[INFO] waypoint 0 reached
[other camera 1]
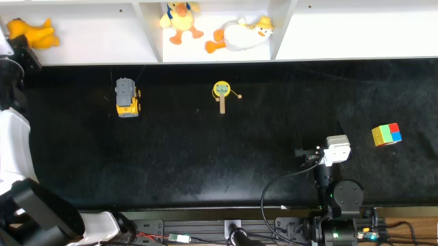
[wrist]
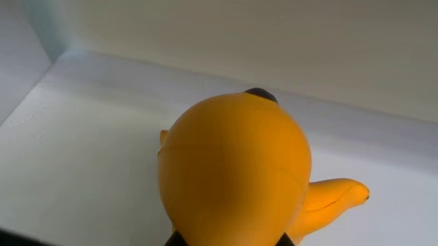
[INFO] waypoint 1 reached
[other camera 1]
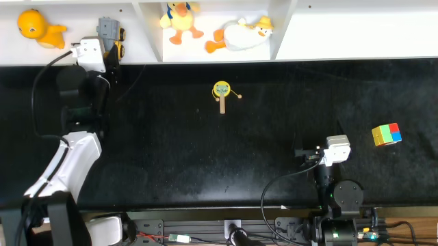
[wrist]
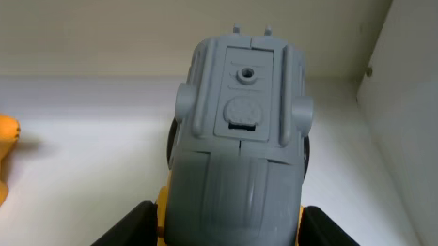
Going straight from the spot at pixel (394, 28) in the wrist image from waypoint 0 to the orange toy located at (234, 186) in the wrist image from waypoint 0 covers 23 cm.
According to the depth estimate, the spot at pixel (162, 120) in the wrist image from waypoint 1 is 26 cm from the camera.
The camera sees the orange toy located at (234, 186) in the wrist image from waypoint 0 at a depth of 8 cm.
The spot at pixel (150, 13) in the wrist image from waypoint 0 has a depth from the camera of 29 cm.
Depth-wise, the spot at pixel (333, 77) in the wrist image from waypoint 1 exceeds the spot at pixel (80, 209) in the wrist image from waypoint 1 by 10 cm.
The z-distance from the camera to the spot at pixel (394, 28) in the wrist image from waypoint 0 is 24 cm.
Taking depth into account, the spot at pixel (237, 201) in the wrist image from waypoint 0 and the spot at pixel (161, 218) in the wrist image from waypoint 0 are 17 cm apart.
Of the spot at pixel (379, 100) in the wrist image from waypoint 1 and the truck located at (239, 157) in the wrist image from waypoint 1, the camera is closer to the truck located at (239, 157) in the wrist image from waypoint 1.
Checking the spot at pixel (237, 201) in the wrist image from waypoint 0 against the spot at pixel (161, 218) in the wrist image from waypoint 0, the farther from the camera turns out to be the spot at pixel (161, 218) in the wrist image from waypoint 0.
